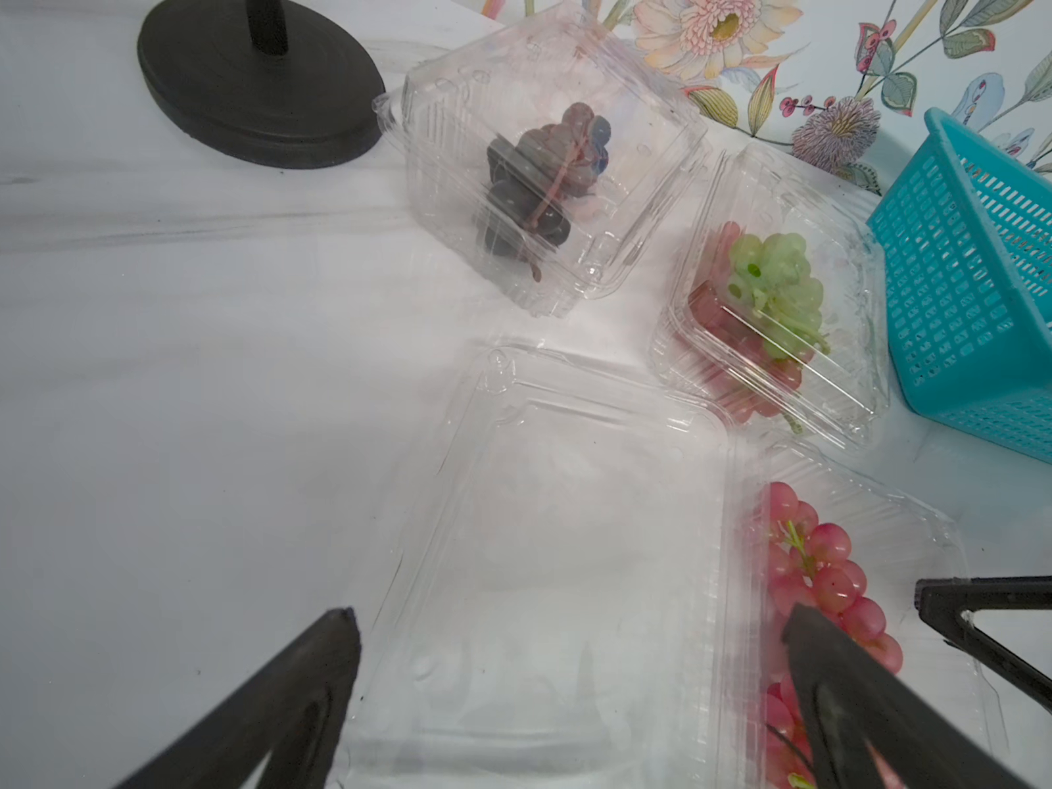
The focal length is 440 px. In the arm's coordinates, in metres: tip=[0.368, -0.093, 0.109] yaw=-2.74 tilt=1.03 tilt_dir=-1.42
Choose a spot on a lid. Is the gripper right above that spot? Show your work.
Lid: at (560, 650)
Where the gripper would land: (477, 642)
Offset right in the image ≈ 0.036 m
Offset up in the image ≈ -0.003 m
Image right, in the arm's axes = (cos(yaw), sin(yaw)) = (cos(-2.74), sin(-2.74)) = (-0.920, -0.391)
Image up, in the arm's axes = (-sin(yaw), cos(yaw)) = (0.391, -0.920)
Move = offset right × image right + offset up × image up = 0.036 × (-0.920, -0.391) + (-0.003) × (0.391, -0.920) = (-0.034, -0.011) m
Goal = tip + move = (0.368, -0.093) + (-0.034, -0.011) = (0.334, -0.104) m
Length of the move = √((-0.034)² + (-0.011)²) = 0.036 m
Lined up (within 0.02 m)? 0.036 ≥ 0.02, so no
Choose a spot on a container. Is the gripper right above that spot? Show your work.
Container: at (547, 179)
Where the gripper would land: (477, 642)
Offset right in the image ≈ 0.001 m
Offset up in the image ≈ 0.182 m
Image right, in the arm's axes = (cos(yaw), sin(yaw)) = (cos(-2.74), sin(-2.74)) = (-0.920, -0.391)
Image up, in the arm's axes = (-sin(yaw), cos(yaw)) = (0.391, -0.920)
Move = offset right × image right + offset up × image up = 0.001 × (-0.920, -0.391) + 0.182 × (0.391, -0.920) = (0.070, -0.168) m
Goal = tip + move = (0.368, -0.093) + (0.070, -0.168) = (0.438, -0.261) m
Length of the move = √(0.070² + (-0.168)²) = 0.182 m
Lined up (within 0.02 m)? 0.182 ≥ 0.02, so no
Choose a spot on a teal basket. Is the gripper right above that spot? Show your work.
Teal basket: at (1042, 324)
Where the gripper would land: (477, 642)
Offset right in the image ≈ 0.297 m
Offset up in the image ≈ 0.153 m
Image right, in the arm's axes = (cos(yaw), sin(yaw)) = (cos(-2.74), sin(-2.74)) = (-0.920, -0.391)
Image up, in the arm's axes = (-sin(yaw), cos(yaw)) = (0.391, -0.920)
Move = offset right × image right + offset up × image up = 0.297 × (-0.920, -0.391) + 0.153 × (0.391, -0.920) = (-0.213, -0.257) m
Goal = tip + move = (0.368, -0.093) + (-0.213, -0.257) = (0.155, -0.350) m
Length of the move = √((-0.213)² + (-0.257)²) = 0.334 m
Lined up (within 0.02 m)? 0.334 ≥ 0.02, so no
